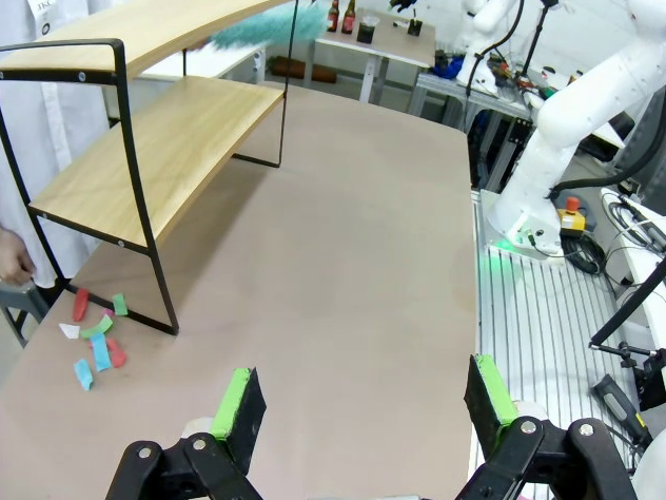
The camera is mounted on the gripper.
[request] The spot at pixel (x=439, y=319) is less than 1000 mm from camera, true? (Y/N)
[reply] Y
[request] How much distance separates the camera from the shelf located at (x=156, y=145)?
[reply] 461 mm
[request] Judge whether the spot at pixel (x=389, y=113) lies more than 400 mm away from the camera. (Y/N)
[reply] Y
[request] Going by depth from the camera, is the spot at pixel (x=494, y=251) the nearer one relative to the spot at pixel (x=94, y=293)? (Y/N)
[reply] N
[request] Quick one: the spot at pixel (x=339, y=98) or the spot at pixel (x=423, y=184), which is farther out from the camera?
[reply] The spot at pixel (x=339, y=98)
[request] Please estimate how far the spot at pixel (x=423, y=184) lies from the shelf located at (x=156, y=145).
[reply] 523 mm
